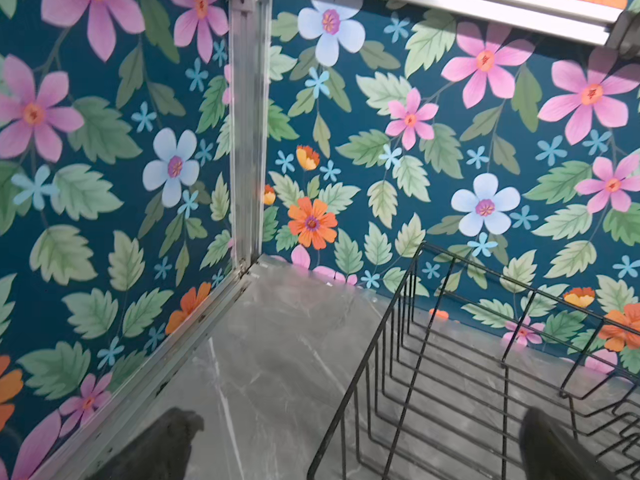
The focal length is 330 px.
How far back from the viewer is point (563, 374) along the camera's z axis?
0.451 metres

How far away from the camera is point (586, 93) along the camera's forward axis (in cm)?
34.4

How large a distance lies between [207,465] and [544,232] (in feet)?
1.555

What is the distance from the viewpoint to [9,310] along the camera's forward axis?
29.8cm

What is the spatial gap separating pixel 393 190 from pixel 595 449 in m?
0.394

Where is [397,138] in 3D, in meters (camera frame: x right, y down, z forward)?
(0.107, -0.130, 0.445)

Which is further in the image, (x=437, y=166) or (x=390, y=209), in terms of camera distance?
(x=390, y=209)

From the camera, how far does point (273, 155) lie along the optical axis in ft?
1.741

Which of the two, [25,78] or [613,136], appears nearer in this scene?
[25,78]

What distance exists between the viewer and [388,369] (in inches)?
16.92

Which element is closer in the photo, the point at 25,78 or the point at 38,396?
the point at 25,78

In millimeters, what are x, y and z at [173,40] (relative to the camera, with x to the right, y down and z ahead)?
(-149, -195, 365)

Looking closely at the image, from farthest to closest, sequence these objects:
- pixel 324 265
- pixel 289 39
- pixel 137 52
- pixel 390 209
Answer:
pixel 324 265 → pixel 390 209 → pixel 289 39 → pixel 137 52

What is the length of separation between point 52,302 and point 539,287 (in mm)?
581

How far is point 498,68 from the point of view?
1.198 ft

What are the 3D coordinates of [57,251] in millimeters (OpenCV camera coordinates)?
(-227, 9, 320)

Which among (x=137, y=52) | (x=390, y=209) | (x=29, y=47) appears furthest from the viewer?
(x=390, y=209)

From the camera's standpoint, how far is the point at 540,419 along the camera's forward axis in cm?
8.5

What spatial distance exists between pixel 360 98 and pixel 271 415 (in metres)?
0.377

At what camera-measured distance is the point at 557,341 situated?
489 mm

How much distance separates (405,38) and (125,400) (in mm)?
508

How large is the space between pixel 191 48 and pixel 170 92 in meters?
0.053

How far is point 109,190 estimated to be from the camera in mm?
350
